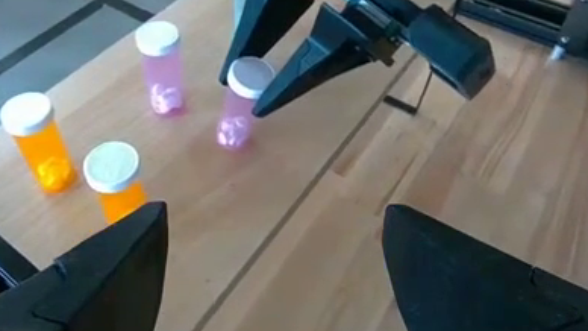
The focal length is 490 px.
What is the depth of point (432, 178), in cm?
48.2
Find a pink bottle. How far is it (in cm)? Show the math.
Position in the image: (249, 72)
Endpoints: (222, 146), (257, 59)
Size in pixels = sqrt((257 - 222)**2 + (146 - 59)**2) = 94 px
Physical size ~ 6.1 cm
Distance from the camera = focal length * physical size / size in pixels = 490 * 6.1 / 94 = 31.8 cm
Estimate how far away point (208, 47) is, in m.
0.379
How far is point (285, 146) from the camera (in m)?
0.316
